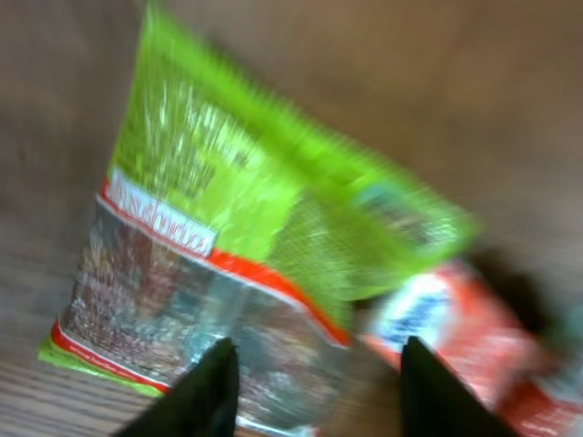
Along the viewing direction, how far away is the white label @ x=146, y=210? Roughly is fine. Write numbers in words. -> fifteen centimetres
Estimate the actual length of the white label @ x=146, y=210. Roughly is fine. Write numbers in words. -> five centimetres
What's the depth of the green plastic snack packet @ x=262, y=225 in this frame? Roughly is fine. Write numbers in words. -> fourteen centimetres
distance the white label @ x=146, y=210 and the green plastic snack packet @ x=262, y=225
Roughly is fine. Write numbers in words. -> five centimetres
